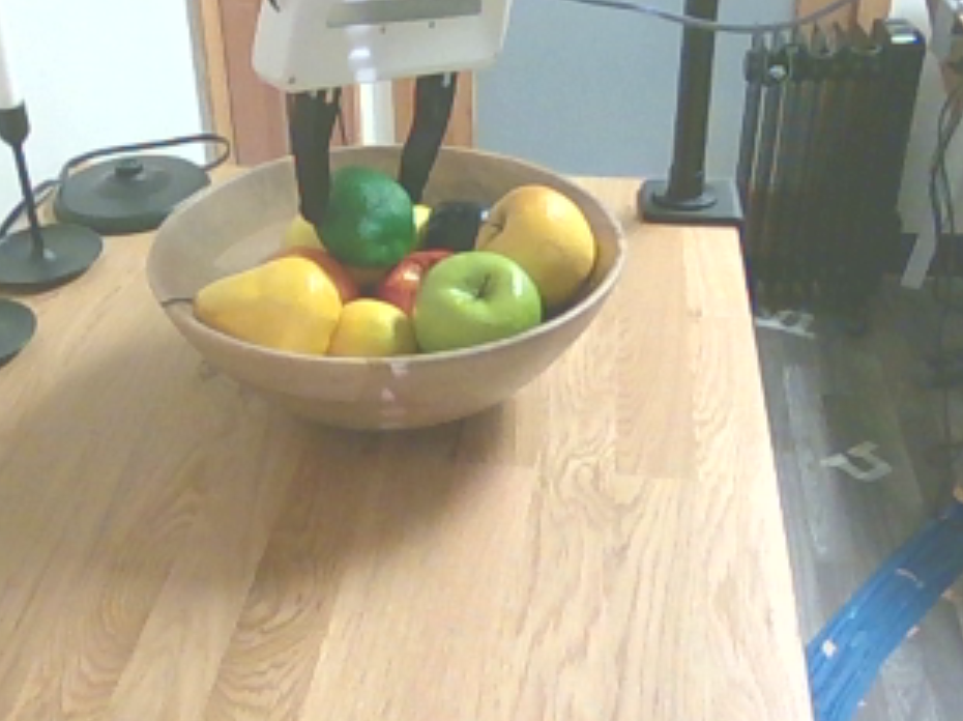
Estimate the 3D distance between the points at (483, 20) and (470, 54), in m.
0.024
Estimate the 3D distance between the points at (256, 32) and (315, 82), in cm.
4.7
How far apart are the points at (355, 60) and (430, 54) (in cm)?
6.7
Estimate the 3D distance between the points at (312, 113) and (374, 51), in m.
0.055
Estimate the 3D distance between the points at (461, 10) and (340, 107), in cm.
11.1
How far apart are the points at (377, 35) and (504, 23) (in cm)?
11.6
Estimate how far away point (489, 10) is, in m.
0.831
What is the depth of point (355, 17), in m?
0.756
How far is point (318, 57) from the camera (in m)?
0.745
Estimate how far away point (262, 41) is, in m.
0.740
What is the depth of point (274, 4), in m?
0.728
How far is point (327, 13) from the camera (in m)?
0.740
